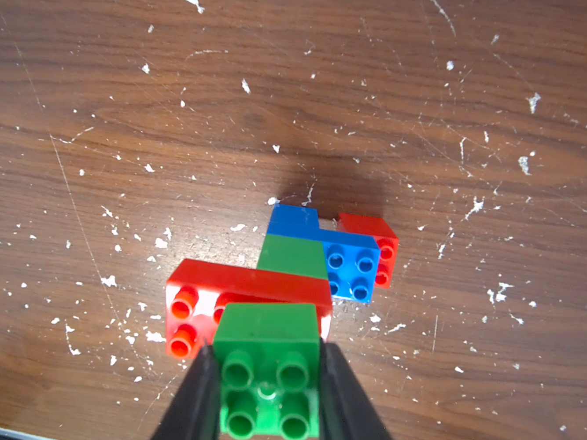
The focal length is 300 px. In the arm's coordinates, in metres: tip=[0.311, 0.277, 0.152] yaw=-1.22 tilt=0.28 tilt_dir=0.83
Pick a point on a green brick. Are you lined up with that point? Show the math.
Green brick: at (288, 254)
Where the gripper would land: (262, 364)
Error right in the image ≈ 0.006 m
Error up in the image ≈ 0.014 m
Image right, in the arm's axes = (cos(yaw), sin(yaw)) = (cos(-1.22), sin(-1.22)) = (0.344, -0.939)
Image up, in the arm's axes = (-sin(yaw), cos(yaw)) = (0.939, 0.344)
Move = error right · image right + error up · image up = 0.006 · (0.344, -0.939) + 0.014 · (0.939, 0.344) = (0.015, -0.001) m
Goal = tip + move = (0.311, 0.277) + (0.015, -0.001) = (0.326, 0.276) m
Length of the move = √(0.015² + (-0.001)²) = 0.015 m
Lined up (within 0.02 m)? 0.015 < 0.02, so yes
